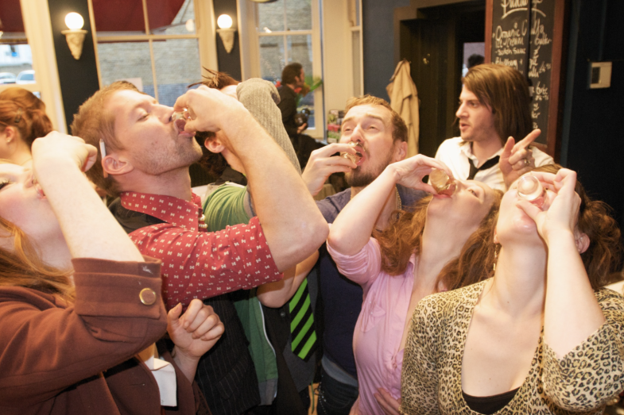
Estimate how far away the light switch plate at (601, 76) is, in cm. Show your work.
Opposite edges: (600, 61), (600, 88)
Physical size ≈ 16.7 cm
Size in pixels = 88 - 61 = 27 px
Focal length ≈ 490 px
Depth = focal length × physical size / size in pixels = 490 × 16.7 / 27 = 303.1 cm
